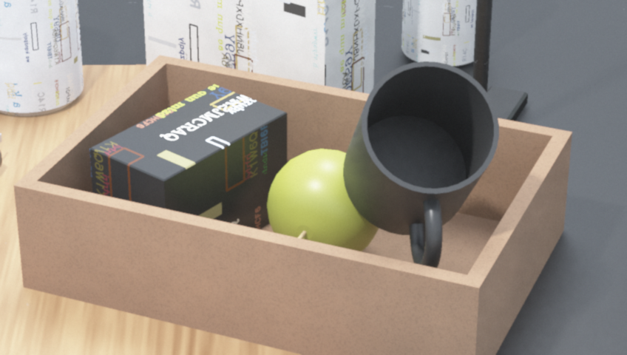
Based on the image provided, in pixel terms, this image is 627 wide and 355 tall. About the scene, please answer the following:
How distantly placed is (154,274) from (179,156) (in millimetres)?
80

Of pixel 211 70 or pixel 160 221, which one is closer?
pixel 160 221

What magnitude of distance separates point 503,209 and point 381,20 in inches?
13.38

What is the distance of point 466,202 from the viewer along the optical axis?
1.189m

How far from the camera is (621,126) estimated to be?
4.302ft

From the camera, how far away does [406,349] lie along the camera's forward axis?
102.4 centimetres

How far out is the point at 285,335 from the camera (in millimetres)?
1054

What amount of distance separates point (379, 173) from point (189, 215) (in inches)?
4.85

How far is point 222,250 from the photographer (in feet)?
3.421

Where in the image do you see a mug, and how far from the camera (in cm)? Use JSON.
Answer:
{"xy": [420, 148], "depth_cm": 110.5}

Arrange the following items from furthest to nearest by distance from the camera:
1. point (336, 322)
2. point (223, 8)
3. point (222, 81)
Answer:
point (223, 8), point (222, 81), point (336, 322)

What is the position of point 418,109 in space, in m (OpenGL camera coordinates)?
(0.066, 0.042, -1.098)

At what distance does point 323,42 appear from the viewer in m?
1.266

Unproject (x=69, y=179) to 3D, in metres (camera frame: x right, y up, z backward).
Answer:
(-0.157, -0.001, -1.128)

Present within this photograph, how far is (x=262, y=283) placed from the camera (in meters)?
1.043

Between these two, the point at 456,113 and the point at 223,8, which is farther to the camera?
the point at 223,8

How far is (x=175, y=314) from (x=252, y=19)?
298 mm

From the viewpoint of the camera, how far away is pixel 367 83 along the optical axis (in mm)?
1335
